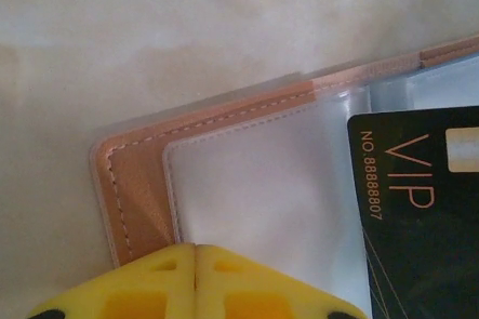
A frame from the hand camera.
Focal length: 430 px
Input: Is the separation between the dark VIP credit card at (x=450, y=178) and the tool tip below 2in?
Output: no
